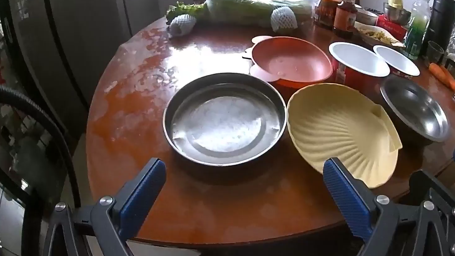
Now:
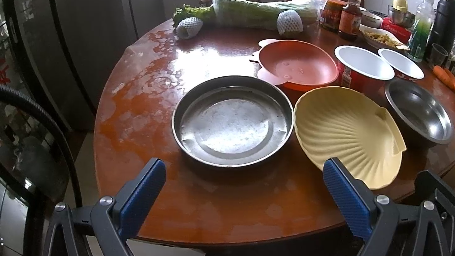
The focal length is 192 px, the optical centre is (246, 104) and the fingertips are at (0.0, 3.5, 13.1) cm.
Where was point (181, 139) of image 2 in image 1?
[172, 138]
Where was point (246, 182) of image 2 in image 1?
[239, 182]
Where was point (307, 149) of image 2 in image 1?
[300, 147]
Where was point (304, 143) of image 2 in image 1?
[298, 141]
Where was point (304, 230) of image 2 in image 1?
[299, 230]
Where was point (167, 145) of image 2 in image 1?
[159, 143]
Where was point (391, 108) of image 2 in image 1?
[387, 105]
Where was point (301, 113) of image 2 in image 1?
[294, 111]
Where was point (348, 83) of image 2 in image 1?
[343, 79]
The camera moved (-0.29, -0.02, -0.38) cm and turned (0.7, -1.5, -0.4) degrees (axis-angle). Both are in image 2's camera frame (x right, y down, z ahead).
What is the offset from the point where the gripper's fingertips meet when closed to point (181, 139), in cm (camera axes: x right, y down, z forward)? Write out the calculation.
Same point in image 1: (172, 138)
Lens distortion: small
Without the rotation = (172, 138) rotated by (-0.7, 1.5, 0.4) degrees = (177, 140)
Disparity in x = 177 - 181 = -4 px, too small to triangulate
Depth ≈ 20.6 cm
Right of the camera ≈ -7.4 cm
Down from the camera ≈ 4.0 cm
From the fingertips = (right, down, depth) - fingertips = (-7.4, 4.0, 20.6) - (0.0, 3.5, 13.1) = (-7.4, 0.5, 7.5) cm
Between the fingers? no
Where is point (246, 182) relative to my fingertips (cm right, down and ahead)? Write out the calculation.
Same point in image 1: (239, 182)
Lens distortion: small
Without the rotation = (239, 182) rotated by (-0.7, 1.5, 0.4) degrees = (243, 185)
Disparity in x = 243 - 246 = -3 px, too small to triangulate
Depth ≈ 17.5 cm
Right of the camera ≈ 0.0 cm
Down from the camera ≈ 7.6 cm
From the fingertips = (right, down, depth) - fingertips = (0.0, 7.6, 17.5) - (0.0, 3.5, 13.1) = (0.0, 4.1, 4.4) cm
Between the fingers? no
